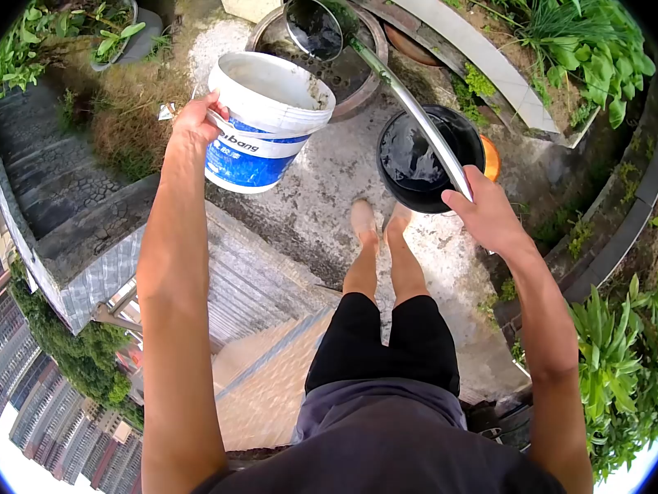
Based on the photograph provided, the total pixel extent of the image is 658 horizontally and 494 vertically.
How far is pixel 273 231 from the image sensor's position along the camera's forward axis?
117.6 cm

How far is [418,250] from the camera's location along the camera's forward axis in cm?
111.3

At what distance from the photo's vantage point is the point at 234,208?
115.4 centimetres

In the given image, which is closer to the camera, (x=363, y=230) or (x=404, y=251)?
(x=404, y=251)

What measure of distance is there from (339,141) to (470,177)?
2.519 ft

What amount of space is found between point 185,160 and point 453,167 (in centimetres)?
36.8

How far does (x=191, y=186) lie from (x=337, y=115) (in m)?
0.451

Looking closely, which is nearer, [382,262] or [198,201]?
[198,201]

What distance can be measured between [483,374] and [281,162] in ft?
6.270

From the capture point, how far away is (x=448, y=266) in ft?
3.658

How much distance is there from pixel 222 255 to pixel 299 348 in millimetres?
826

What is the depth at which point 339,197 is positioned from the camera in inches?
41.62

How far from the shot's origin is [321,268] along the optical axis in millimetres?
1228

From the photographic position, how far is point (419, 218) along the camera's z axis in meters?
1.046

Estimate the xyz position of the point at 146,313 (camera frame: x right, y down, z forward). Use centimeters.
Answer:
(-19.0, 6.8, 20.8)

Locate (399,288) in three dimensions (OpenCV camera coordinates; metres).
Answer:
(0.221, 0.127, 0.765)

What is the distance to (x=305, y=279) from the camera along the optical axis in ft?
4.212

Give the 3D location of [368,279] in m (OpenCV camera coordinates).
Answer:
(0.127, 0.104, 0.805)

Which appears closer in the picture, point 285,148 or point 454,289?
point 285,148

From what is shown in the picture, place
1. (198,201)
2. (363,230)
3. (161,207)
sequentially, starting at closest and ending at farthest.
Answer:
(161,207)
(198,201)
(363,230)

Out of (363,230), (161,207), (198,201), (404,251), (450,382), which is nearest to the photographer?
(161,207)

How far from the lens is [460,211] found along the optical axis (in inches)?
11.50

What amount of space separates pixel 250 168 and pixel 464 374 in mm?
1863
